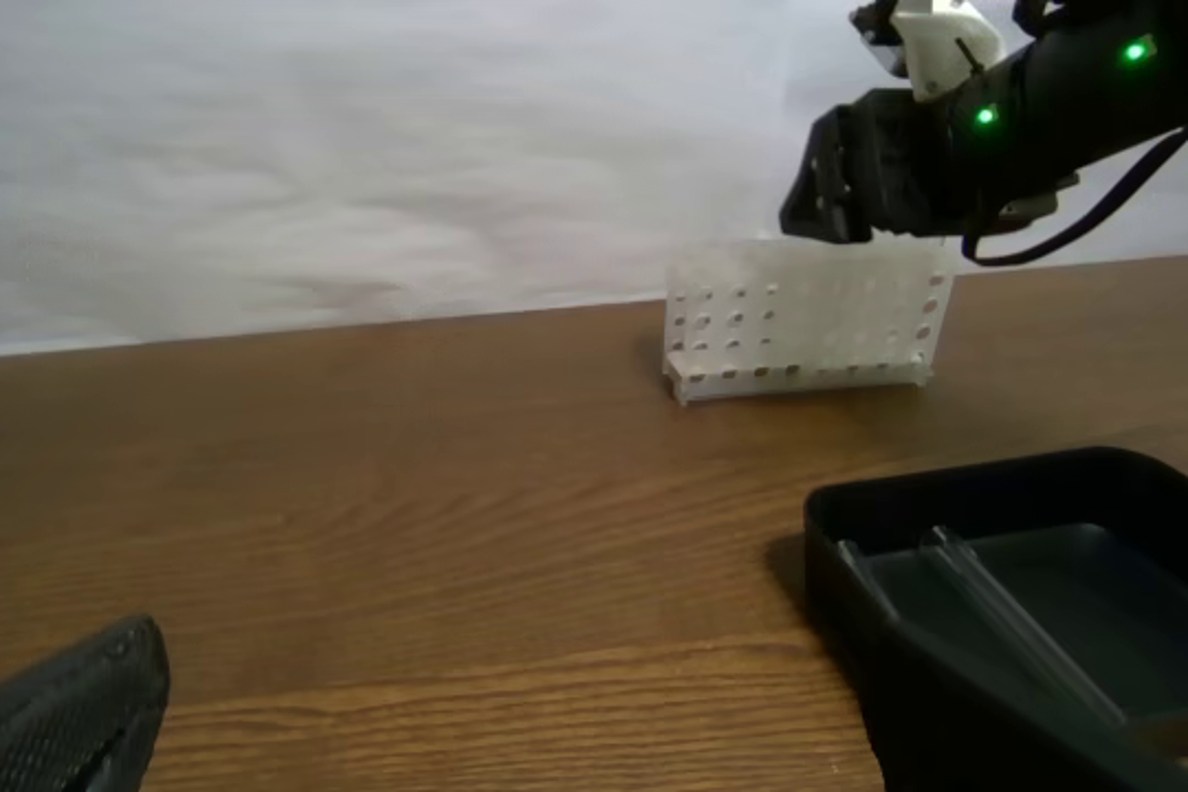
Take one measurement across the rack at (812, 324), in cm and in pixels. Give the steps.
Physical size ≈ 18.7 cm
Opposite edges: (666, 326), (946, 302)
Size in the image = √((946 - 666)² + (326 - 302)²) = 281 px
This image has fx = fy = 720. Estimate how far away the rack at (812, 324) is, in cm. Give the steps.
Distance = focal length × physical size / size in the image = 720 × 18.7 / 281 = 47.9 cm
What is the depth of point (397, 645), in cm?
32.3
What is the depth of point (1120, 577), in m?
0.333
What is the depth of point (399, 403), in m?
0.510
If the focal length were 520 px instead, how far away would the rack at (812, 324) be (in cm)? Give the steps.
Distance = focal length × physical size / size in the image = 520 × 18.7 / 281 = 34.6 cm
